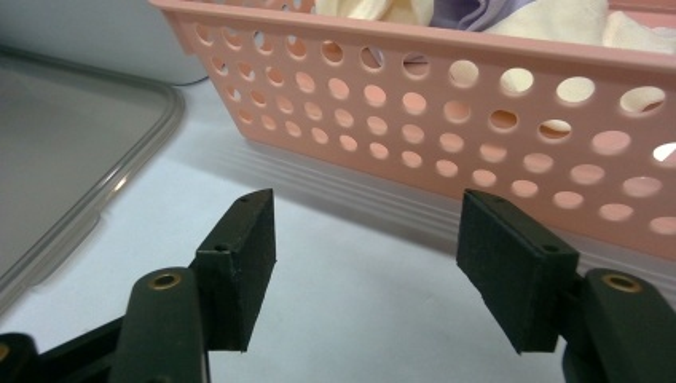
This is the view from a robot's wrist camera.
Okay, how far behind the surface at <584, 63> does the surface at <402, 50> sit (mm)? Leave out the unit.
22
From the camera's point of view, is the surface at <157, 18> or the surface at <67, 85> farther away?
surface at <67, 85>
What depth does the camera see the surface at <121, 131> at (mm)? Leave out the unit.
222
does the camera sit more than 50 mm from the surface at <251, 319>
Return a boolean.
true
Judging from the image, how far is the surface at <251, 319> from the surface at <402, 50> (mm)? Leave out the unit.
87
